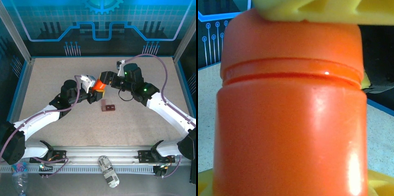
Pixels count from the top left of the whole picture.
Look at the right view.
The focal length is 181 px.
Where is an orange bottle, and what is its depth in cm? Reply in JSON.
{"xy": [289, 135], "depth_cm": 4.6}
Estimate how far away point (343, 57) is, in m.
0.050
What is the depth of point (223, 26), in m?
0.622
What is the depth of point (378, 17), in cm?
4.1
